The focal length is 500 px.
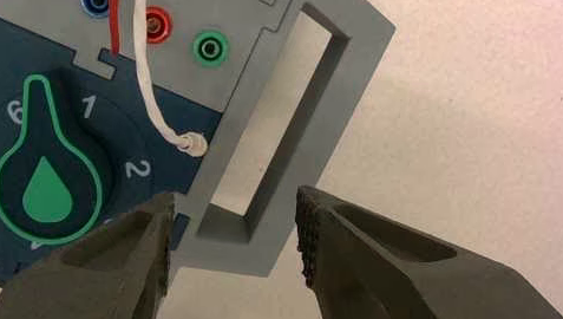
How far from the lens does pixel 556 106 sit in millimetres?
309

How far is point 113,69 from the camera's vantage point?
0.184 meters

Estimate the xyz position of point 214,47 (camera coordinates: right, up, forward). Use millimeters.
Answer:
(-26, 43, 188)

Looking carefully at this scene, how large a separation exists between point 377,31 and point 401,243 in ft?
0.370

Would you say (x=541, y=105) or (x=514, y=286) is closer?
(x=514, y=286)

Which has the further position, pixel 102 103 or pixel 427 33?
pixel 427 33

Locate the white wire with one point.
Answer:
(139, 71)

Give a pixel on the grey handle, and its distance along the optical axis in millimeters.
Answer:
[302, 119], 209 millimeters

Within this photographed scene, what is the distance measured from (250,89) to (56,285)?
129 mm

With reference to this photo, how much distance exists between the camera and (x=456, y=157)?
311mm

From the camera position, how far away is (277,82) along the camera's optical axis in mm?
285

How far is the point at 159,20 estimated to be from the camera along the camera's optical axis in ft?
0.588

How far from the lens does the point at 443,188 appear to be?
0.316m

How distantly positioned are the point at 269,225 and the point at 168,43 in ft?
0.280

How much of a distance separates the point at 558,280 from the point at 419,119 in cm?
14.1

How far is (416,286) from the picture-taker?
0.085m

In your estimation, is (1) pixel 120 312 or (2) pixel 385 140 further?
(2) pixel 385 140

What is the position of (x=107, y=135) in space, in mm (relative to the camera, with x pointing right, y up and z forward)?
(-69, 10, 192)

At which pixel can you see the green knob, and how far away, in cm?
[46, 177], 17.3 cm

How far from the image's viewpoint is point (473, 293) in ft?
0.276
